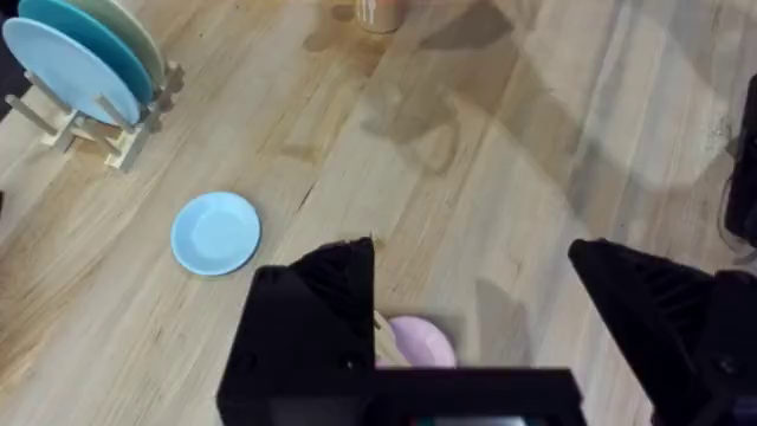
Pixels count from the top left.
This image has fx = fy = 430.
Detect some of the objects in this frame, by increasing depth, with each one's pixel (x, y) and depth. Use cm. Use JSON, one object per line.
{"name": "light blue plate", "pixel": [70, 20], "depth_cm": 33.7}
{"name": "beige plate", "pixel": [129, 25], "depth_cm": 36.3}
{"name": "light blue plate", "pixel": [70, 69], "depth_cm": 36.4}
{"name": "pink plate", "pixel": [422, 343], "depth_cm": 36.8}
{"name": "light blue plate", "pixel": [215, 233], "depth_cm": 39.9}
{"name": "wooden dish rack", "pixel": [122, 150], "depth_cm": 41.1}

